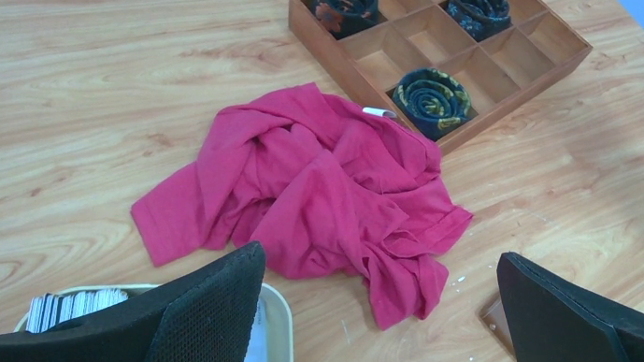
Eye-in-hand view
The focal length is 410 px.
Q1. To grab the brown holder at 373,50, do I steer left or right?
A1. left

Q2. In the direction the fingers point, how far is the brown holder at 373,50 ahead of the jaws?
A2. 40.5 cm

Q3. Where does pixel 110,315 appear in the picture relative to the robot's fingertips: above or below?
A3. below

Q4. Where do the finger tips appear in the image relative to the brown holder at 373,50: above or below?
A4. below

